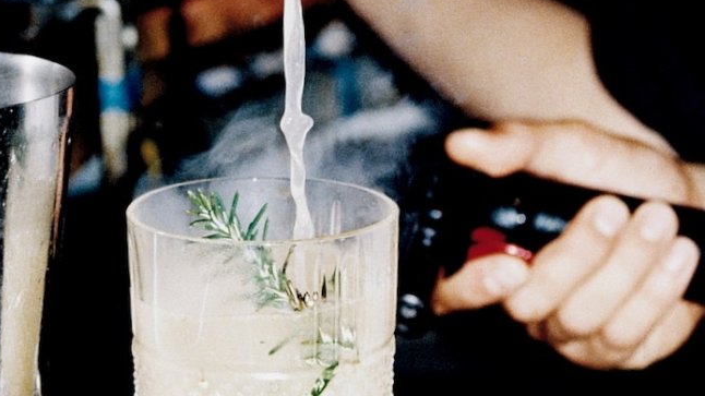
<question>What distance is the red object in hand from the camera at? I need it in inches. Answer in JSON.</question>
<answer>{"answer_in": 31.7}</answer>
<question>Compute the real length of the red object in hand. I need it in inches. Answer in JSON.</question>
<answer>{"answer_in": 1.0}</answer>
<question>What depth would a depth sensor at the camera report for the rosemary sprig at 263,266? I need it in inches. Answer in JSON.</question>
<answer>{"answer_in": 22.9}</answer>
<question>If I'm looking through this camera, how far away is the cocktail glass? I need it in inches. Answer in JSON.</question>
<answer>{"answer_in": 23.2}</answer>
